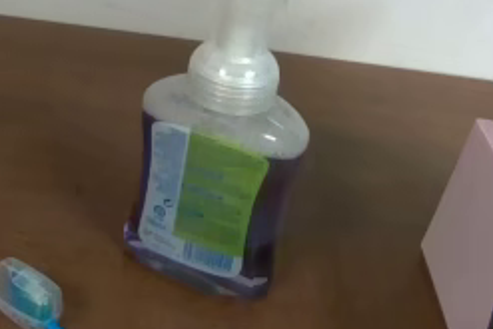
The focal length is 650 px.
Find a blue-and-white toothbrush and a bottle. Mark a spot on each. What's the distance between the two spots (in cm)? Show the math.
Blue-and-white toothbrush: at (22, 290), depth ≈ 30.1 cm
Bottle: at (226, 134), depth ≈ 29.1 cm
Offset across the image ≈ 11.9 cm
Depth offset = 30.1 − 29.1 = 1.0 cm
Distance = √(offset across the image² + depth offset²) = √(11.9² + 1.0²) = 11.9 cm
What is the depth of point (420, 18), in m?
0.62
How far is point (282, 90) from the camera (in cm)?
56.1
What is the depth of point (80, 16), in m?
0.62
